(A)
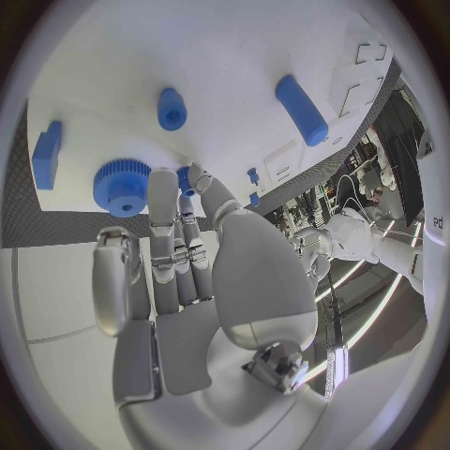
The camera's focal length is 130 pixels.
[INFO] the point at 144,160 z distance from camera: 3.7in
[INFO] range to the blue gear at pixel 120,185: 3.4in
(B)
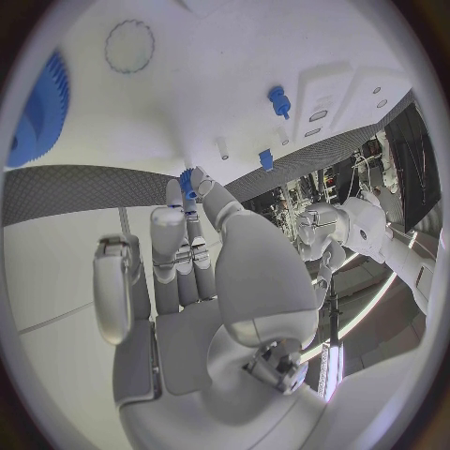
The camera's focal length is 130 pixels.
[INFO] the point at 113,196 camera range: 5.9in
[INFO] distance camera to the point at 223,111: 3.6in
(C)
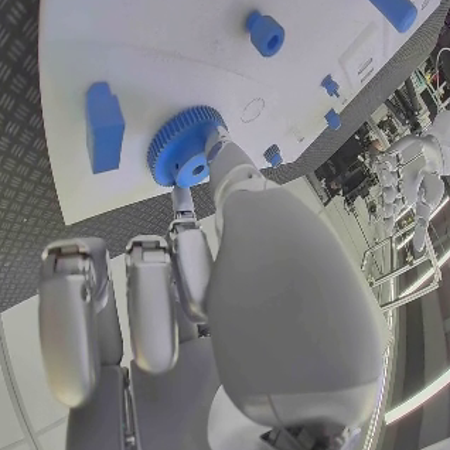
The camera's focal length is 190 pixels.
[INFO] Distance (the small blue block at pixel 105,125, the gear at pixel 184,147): 2.7in
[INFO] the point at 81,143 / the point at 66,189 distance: 1.4in
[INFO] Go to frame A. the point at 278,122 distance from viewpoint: 4.1in
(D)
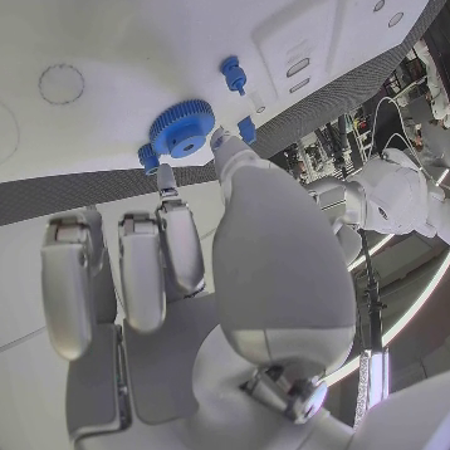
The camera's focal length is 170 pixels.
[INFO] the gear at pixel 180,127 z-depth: 5.1in
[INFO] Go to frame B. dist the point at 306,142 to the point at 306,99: 5.1in
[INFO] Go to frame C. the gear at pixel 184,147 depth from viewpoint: 4.8in
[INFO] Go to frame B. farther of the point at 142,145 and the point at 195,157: the point at 195,157
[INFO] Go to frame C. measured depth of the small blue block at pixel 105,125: 2.3in
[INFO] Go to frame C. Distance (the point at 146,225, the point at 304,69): 8.9in
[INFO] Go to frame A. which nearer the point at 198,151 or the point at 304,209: the point at 198,151
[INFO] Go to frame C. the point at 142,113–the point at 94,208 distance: 3.3in
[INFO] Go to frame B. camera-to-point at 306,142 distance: 7.2in
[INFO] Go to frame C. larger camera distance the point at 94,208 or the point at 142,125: the point at 94,208
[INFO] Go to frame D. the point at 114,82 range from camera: 2.6in
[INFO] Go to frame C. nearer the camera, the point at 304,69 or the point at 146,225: the point at 304,69
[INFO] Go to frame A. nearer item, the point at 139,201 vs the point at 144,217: the point at 139,201
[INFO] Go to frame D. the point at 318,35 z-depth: 3.5in
